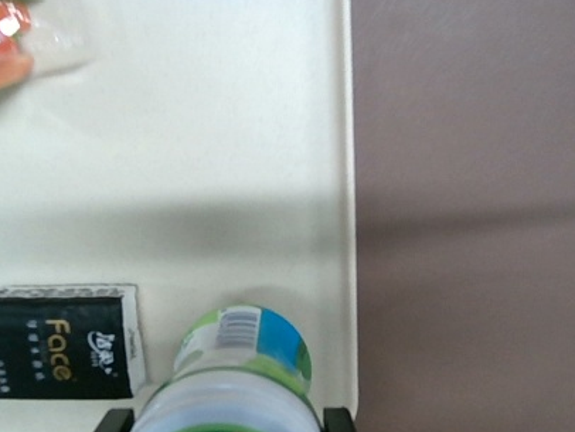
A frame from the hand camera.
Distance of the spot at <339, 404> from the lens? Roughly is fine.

about 28 cm

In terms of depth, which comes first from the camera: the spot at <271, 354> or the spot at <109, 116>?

the spot at <271, 354>

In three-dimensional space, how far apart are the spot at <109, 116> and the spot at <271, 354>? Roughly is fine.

about 15 cm

